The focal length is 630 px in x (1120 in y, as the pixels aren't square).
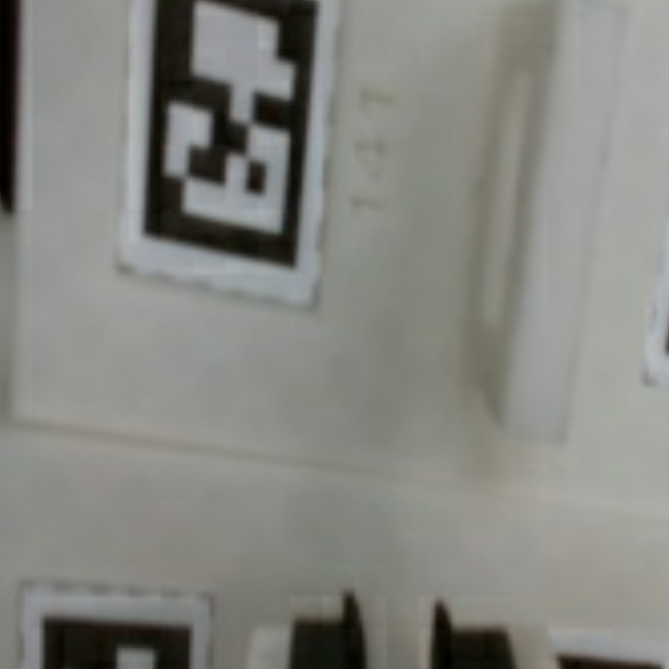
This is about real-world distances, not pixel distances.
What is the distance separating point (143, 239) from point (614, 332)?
0.067 meters

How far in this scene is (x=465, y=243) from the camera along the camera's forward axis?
0.088 m

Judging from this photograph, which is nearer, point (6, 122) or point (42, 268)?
point (42, 268)

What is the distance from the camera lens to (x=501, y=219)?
80mm

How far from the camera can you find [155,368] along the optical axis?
88mm

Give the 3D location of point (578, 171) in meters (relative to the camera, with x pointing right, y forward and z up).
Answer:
(0.027, 0.070, 0.010)

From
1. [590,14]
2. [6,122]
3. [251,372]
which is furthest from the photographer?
[6,122]

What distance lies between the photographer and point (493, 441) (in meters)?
0.093

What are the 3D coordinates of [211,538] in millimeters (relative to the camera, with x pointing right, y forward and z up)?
(-15, 77, -14)

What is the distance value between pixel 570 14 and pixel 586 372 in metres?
0.036

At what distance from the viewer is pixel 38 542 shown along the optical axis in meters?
0.075

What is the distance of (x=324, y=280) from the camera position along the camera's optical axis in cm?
8.7

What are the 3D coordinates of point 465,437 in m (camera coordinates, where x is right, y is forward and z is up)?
(0.019, 0.093, -0.009)

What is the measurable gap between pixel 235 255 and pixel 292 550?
2.4 centimetres

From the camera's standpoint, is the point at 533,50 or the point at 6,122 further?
the point at 6,122

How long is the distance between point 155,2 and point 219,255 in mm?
19

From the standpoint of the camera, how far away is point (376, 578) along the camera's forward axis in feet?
0.259

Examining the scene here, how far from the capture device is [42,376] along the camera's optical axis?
87 mm

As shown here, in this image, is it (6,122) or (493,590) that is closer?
(493,590)

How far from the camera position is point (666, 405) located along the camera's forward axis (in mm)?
95

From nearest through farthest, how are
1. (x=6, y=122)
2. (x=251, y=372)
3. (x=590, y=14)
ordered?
(x=590, y=14) → (x=251, y=372) → (x=6, y=122)

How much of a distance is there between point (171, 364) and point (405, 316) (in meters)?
0.032

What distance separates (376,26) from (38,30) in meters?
0.042
